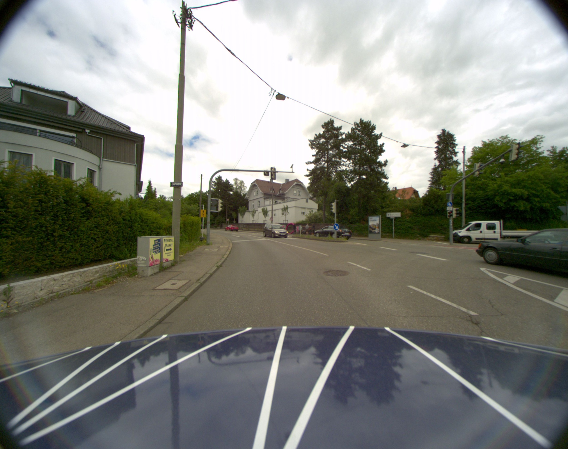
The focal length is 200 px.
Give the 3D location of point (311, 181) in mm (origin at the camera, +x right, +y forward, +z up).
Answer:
(4214, 31747, 7236)

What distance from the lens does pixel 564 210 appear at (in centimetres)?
1782

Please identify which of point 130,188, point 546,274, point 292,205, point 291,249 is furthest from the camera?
point 292,205

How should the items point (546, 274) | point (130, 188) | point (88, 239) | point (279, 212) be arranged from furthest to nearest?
point (279, 212) > point (130, 188) > point (546, 274) > point (88, 239)

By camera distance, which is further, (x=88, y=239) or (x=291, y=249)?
(x=291, y=249)

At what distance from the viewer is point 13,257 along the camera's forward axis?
373 centimetres

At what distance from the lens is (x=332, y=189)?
25492 mm

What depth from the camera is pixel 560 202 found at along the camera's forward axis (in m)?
19.4

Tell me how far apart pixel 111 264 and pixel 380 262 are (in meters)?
9.55

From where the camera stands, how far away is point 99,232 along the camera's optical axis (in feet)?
18.3

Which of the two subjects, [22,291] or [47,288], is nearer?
[22,291]

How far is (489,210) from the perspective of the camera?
1991cm

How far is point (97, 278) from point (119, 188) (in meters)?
17.9

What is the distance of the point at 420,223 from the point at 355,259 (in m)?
18.7

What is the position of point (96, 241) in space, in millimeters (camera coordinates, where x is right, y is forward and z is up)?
(-5189, 5493, -399)

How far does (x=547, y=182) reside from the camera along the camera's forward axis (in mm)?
17884

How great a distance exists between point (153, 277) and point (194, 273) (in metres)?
1.18

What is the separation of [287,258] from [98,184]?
19305mm

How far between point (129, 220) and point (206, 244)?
27.0 ft

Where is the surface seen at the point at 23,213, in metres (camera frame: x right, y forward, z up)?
(-5.10, 3.89, 0.26)

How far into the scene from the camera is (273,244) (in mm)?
15774

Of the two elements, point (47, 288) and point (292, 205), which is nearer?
point (47, 288)

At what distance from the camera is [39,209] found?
4.20 metres
